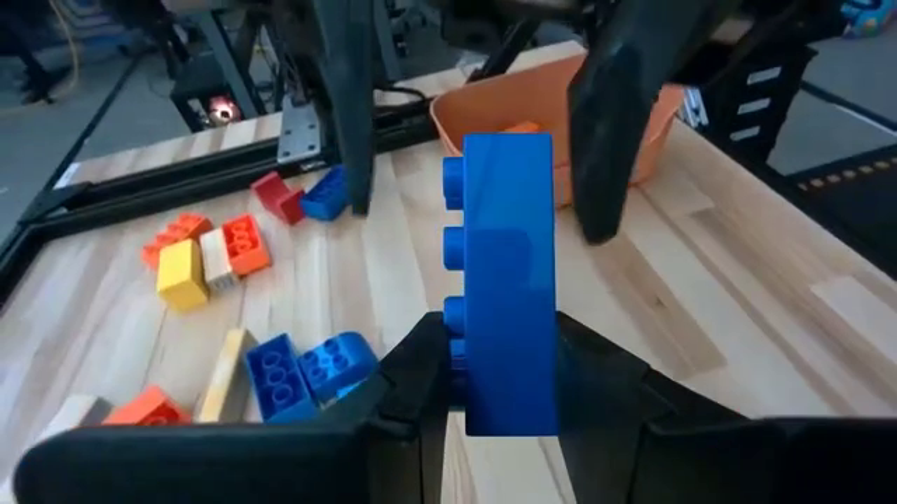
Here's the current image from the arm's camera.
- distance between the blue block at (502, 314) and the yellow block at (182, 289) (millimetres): 378
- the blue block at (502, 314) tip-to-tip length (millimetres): 66
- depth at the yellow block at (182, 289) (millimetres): 387
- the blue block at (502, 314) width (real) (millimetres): 19
